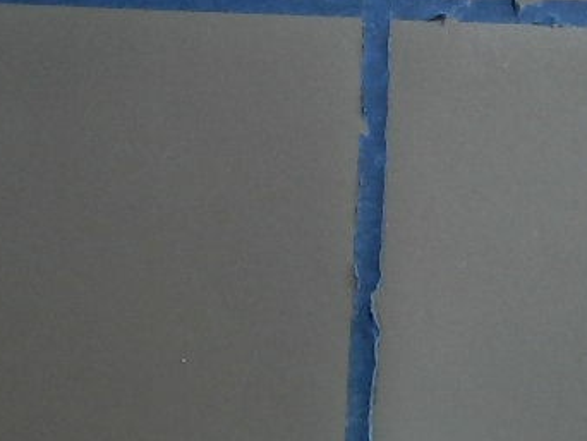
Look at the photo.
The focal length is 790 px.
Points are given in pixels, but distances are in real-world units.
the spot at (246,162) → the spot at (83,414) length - 10.1 centimetres
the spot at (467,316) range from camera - 26.3 centimetres
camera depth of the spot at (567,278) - 26.5 centimetres
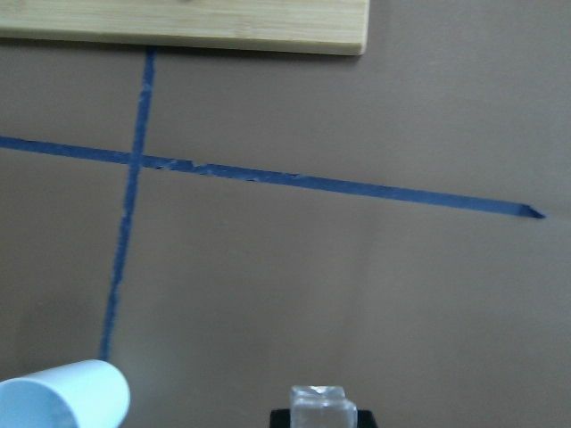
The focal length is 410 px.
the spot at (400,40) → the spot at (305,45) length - 7.6 centimetres
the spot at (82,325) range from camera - 33.3 centimetres
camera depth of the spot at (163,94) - 34.2 centimetres
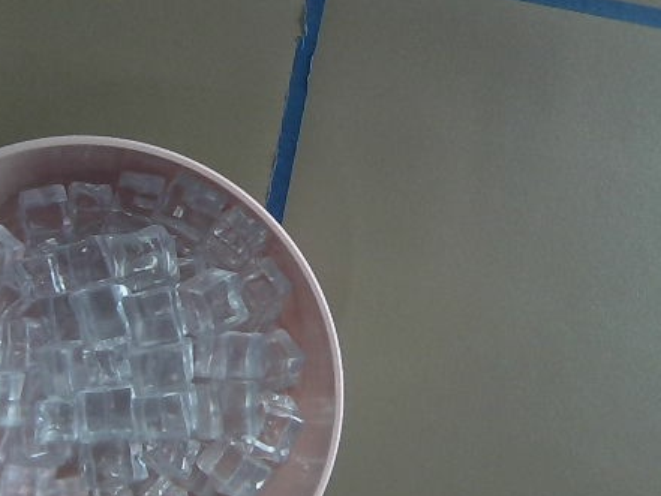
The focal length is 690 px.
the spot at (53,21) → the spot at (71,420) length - 20.1 centimetres
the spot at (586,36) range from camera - 36.3 centimetres
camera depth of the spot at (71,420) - 31.5 centimetres
